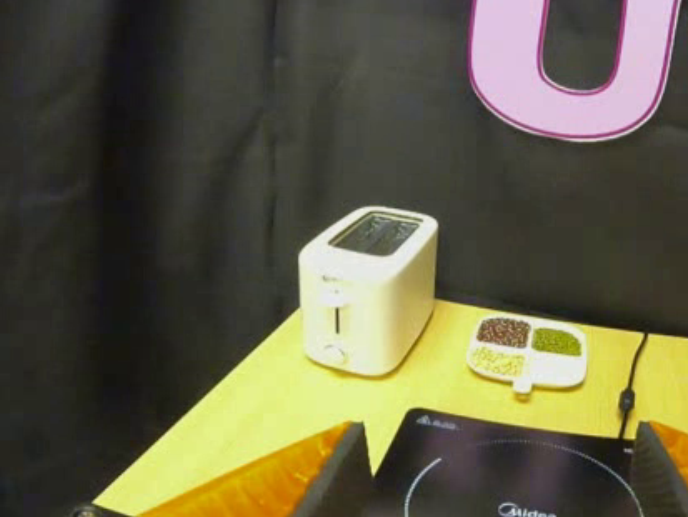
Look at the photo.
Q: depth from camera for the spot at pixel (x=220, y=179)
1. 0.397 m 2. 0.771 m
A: 2
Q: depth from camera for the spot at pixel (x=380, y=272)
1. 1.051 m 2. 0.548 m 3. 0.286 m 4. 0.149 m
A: 2
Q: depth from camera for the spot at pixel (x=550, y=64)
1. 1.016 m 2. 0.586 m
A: 2
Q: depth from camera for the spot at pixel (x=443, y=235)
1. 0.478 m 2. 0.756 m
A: 2
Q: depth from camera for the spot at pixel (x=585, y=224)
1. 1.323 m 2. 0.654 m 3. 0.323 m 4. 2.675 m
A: 2
